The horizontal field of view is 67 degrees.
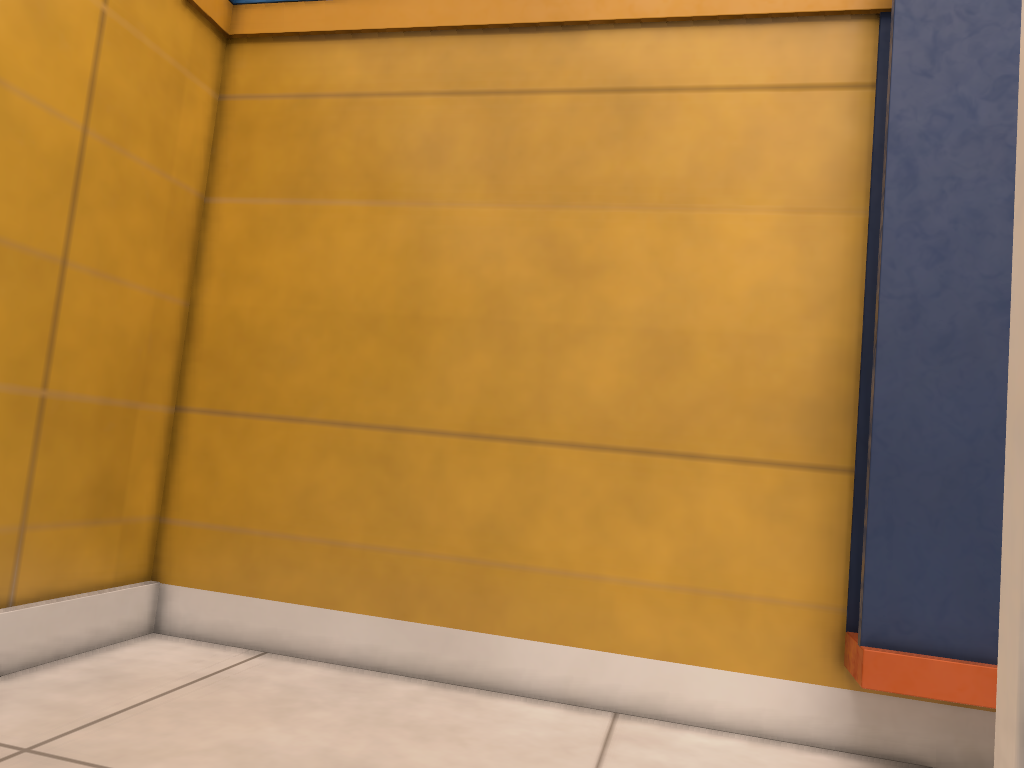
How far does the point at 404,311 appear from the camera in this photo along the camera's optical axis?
1.35 metres

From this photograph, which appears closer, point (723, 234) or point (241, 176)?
point (723, 234)

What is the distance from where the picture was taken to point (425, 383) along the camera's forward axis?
1.33 metres

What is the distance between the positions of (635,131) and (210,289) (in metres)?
0.82

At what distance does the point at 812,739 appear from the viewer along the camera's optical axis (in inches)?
44.33

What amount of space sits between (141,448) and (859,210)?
4.094 ft

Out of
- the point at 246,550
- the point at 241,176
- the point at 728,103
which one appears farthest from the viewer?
the point at 241,176

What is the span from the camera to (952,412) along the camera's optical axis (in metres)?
1.04

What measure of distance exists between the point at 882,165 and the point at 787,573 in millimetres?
637

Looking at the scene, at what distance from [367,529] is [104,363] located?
503 mm

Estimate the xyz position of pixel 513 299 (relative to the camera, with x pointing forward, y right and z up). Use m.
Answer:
(1.308, 0.003, 0.142)

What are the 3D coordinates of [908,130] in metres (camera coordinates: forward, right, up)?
(1.093, 0.557, 0.356)

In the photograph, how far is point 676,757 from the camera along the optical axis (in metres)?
1.03

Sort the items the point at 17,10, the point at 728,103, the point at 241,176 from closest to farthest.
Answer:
the point at 17,10 → the point at 728,103 → the point at 241,176

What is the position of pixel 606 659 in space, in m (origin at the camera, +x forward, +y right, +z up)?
(1.205, 0.146, -0.426)

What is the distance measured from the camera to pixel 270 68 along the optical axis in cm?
147.1

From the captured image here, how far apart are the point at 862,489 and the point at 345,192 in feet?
3.25

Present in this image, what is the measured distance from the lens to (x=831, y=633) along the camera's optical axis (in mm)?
1137

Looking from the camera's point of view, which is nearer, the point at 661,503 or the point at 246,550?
the point at 661,503

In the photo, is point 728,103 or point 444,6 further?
point 444,6

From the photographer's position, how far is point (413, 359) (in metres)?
1.34

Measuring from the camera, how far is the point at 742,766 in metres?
1.02

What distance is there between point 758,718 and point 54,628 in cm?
105.8
